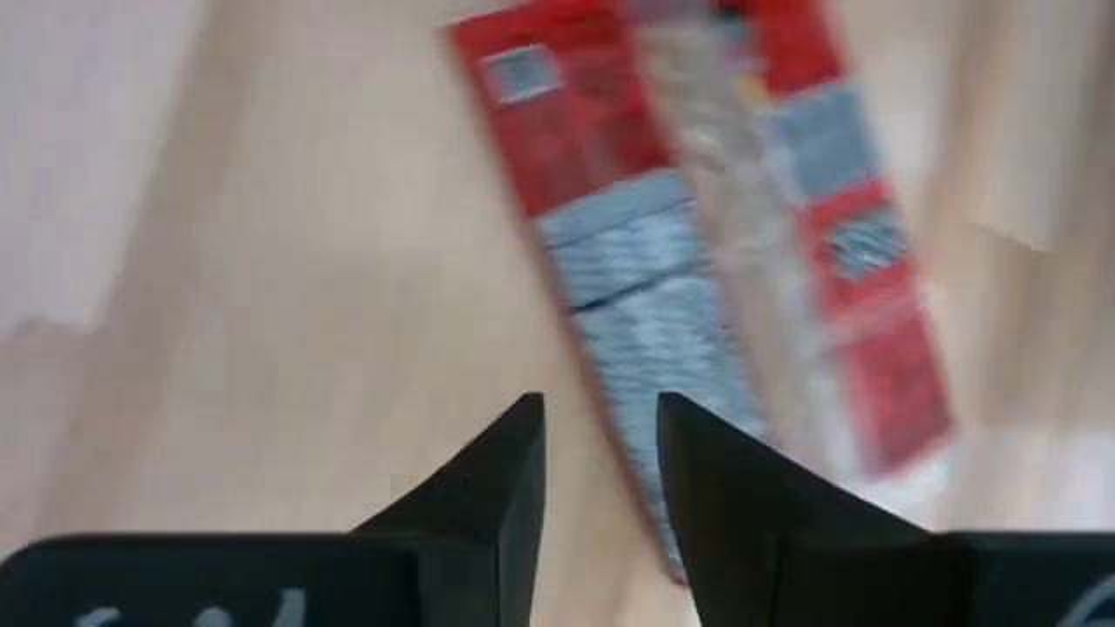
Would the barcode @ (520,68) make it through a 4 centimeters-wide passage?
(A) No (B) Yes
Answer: (B) Yes
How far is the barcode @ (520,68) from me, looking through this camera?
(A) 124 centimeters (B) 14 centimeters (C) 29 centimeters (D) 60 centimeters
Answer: (B) 14 centimeters
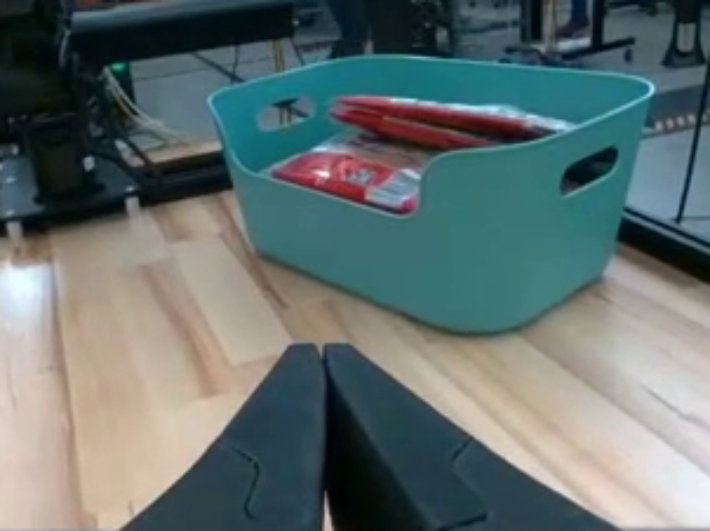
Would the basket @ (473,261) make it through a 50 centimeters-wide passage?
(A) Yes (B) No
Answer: (A) Yes
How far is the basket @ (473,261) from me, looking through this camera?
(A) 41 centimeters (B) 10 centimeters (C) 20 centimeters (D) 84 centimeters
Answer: (A) 41 centimeters
